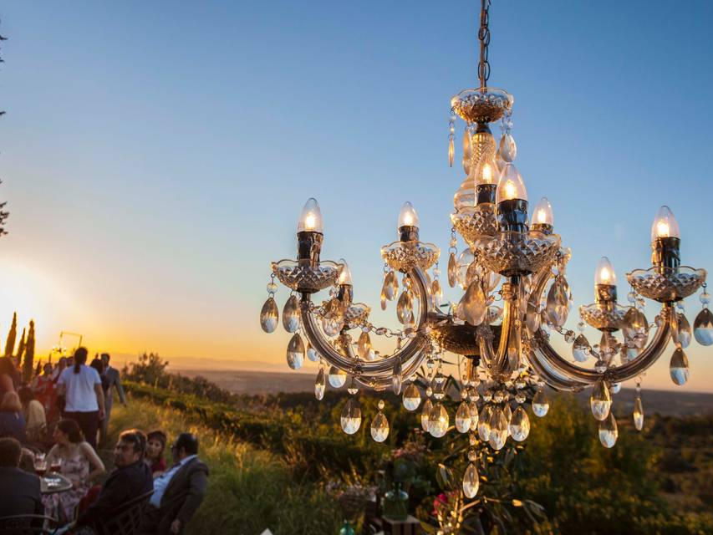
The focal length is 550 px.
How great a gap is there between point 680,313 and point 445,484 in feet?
7.63

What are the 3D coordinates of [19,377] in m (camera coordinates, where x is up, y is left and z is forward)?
(-1.42, 4.36, 7.25)

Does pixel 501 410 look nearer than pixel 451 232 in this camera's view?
Yes

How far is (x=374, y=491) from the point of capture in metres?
4.52

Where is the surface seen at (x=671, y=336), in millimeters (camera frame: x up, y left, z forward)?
(-146, -668, 1141)

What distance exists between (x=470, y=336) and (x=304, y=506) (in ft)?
13.9

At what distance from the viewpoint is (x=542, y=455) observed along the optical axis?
535 cm

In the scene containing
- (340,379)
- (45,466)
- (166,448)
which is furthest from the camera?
(166,448)

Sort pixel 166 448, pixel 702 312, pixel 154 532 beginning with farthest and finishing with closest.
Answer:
1. pixel 166 448
2. pixel 154 532
3. pixel 702 312

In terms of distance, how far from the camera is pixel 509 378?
1.17 metres

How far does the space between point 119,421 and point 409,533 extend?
659 centimetres

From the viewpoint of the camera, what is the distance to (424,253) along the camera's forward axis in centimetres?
154

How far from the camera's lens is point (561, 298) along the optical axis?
4.05ft

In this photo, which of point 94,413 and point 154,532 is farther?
point 94,413

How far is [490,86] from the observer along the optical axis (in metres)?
1.74

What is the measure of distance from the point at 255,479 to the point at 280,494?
14.4 inches

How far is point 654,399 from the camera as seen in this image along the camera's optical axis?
5315mm

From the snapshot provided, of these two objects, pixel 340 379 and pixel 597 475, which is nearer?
pixel 340 379

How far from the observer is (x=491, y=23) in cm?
177

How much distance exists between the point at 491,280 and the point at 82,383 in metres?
5.64

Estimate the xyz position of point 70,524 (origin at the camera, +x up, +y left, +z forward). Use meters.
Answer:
(-1.75, 1.94, 3.79)

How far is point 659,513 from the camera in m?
3.38

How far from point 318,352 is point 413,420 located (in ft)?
16.0
